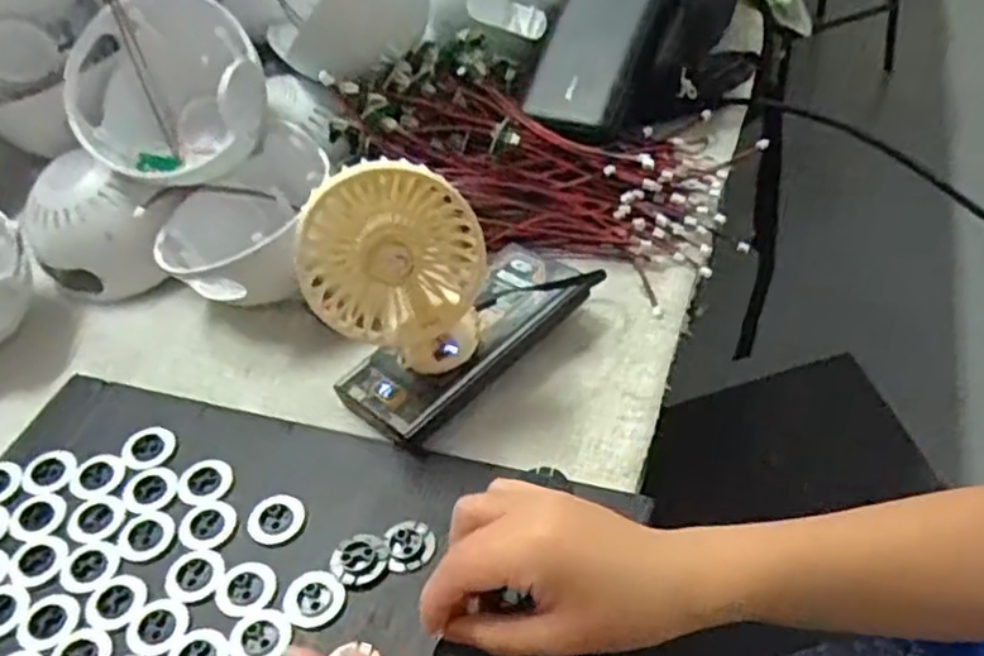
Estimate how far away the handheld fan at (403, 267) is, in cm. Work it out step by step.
Edge pixels: (407, 161), (407, 370)
True size: about 10.5 cm
Size in pixels = 370 - 161 = 209 px
Focal length: about 810 px
Distance from the camera = focal length * true size / size in pixels = 810 * 10.5 / 209 = 40.7 cm
